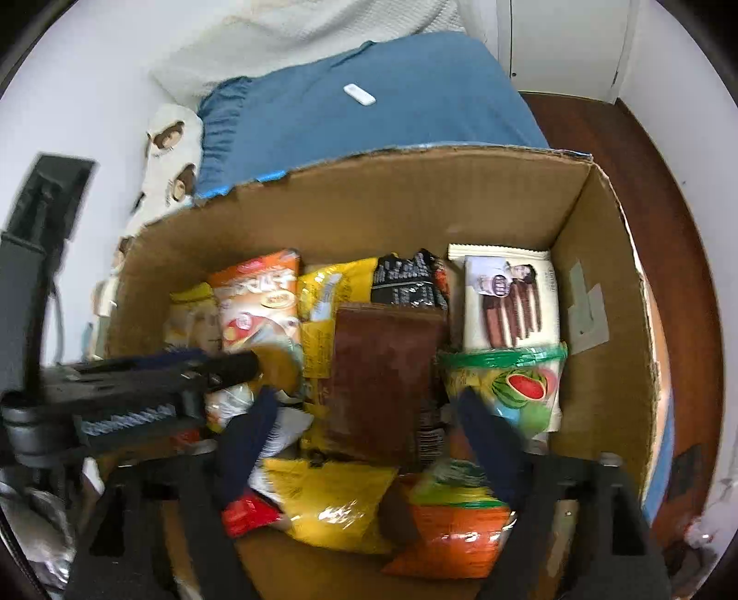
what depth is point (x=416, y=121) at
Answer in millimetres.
665 millimetres
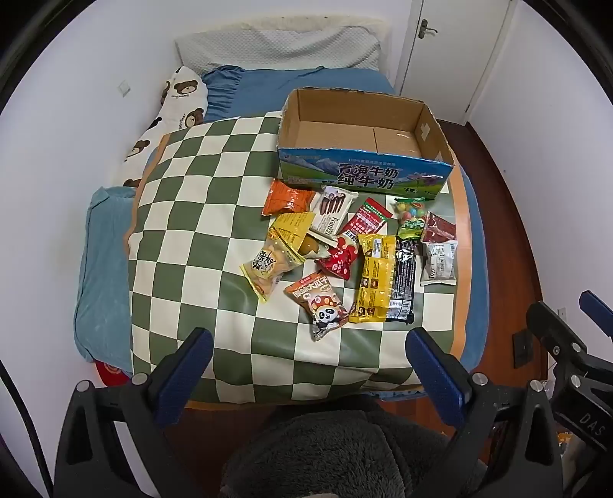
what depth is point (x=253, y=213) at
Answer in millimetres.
456 millimetres
